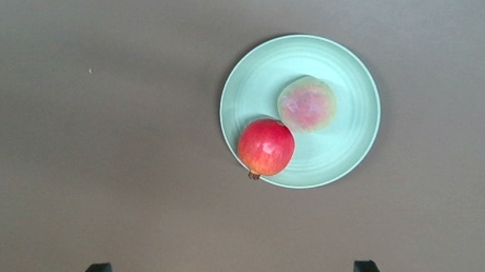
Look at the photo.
What width must the gripper clear to close on the fruit at x=266, y=144 (m)?
=> My estimate is 0.078 meters.
